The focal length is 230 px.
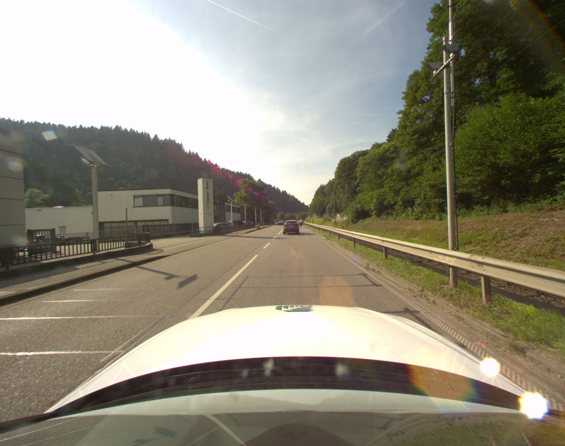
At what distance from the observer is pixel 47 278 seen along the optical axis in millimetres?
6138

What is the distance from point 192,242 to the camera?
53.9 ft

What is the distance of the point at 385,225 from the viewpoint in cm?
2936

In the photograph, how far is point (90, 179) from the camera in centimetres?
1043

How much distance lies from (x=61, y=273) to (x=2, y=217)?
11.1m

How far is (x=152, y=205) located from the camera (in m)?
30.5

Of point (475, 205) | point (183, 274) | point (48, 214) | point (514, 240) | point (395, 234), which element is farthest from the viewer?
point (48, 214)

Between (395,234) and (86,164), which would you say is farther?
(395,234)

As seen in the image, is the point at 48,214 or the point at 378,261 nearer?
the point at 378,261

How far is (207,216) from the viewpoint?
24.8 m

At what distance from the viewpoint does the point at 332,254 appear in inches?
381

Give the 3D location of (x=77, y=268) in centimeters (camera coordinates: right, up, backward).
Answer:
(-640, -141, -735)

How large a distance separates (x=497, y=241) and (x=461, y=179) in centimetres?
626

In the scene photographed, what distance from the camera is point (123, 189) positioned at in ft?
101

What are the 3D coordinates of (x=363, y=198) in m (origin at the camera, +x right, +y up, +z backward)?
(14.08, 4.24, -38.50)

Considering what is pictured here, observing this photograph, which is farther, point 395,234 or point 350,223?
point 350,223

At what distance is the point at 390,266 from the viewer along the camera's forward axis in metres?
6.29

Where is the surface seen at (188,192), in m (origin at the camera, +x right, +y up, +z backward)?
(-14.59, 4.64, -35.74)

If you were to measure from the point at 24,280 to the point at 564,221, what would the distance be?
802 inches

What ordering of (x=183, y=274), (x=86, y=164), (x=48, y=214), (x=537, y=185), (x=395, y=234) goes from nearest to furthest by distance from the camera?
(x=183, y=274), (x=86, y=164), (x=537, y=185), (x=395, y=234), (x=48, y=214)

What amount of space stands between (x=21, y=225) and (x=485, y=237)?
90.2 ft

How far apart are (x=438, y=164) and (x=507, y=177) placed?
9.40m

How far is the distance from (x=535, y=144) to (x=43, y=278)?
71.9 ft
